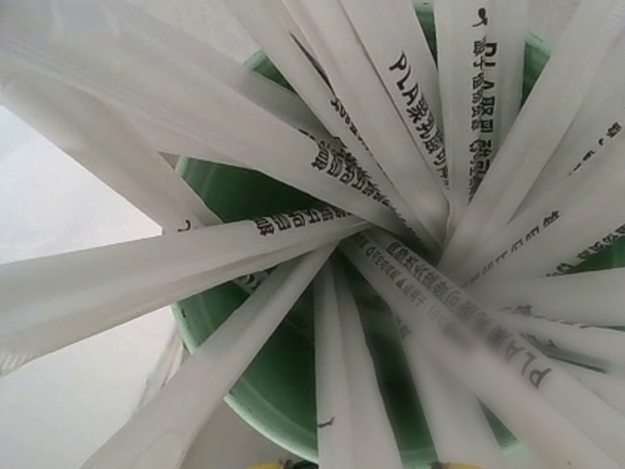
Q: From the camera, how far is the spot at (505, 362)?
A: Roughly 11.8 centimetres from the viewpoint.
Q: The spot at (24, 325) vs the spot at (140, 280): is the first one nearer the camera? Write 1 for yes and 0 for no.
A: 1
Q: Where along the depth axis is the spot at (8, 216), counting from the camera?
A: Its depth is about 24.3 centimetres.
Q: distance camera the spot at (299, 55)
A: Its depth is about 13.1 centimetres.
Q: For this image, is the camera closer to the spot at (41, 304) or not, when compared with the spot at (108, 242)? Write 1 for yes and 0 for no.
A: 1
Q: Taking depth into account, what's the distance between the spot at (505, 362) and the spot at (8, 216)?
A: About 20.7 centimetres.
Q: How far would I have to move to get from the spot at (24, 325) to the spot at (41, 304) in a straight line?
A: That's roughly 0.5 centimetres.
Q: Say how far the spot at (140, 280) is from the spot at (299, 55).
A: Roughly 6.0 centimetres in a straight line.
